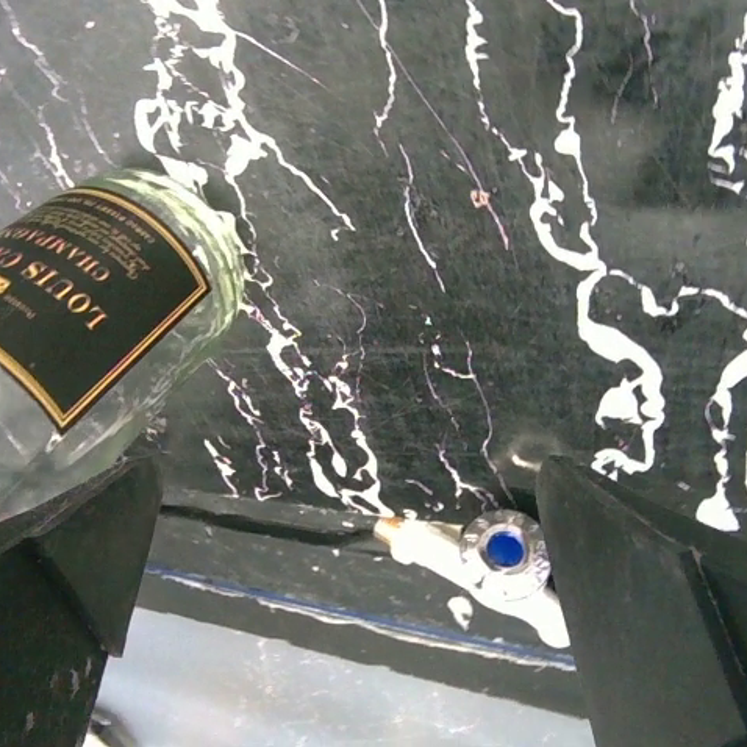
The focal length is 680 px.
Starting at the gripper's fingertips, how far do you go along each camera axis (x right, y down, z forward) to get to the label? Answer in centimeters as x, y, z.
-8.2, -4.6, 5.0
